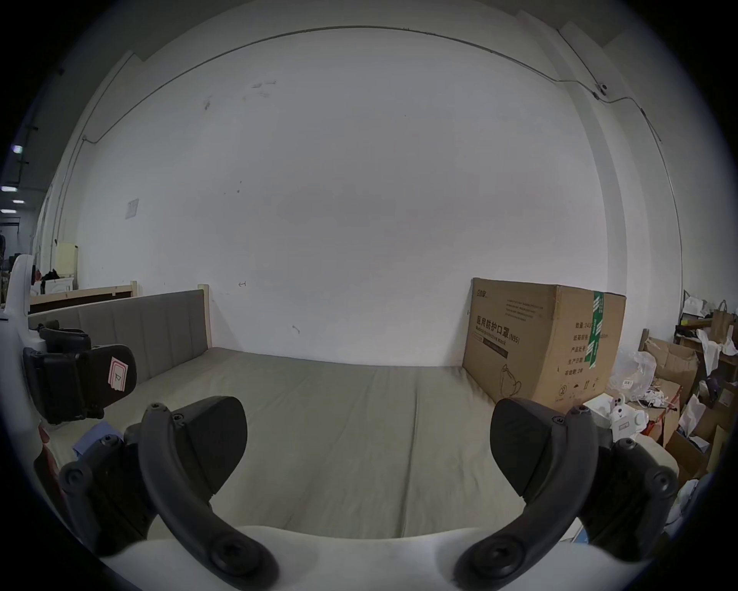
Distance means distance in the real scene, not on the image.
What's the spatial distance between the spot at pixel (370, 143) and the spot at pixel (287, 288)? 0.907 meters
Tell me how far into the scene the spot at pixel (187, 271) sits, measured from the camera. 1.086 meters
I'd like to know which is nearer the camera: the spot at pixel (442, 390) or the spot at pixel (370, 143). the spot at pixel (442, 390)
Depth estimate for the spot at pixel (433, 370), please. 1.059 meters
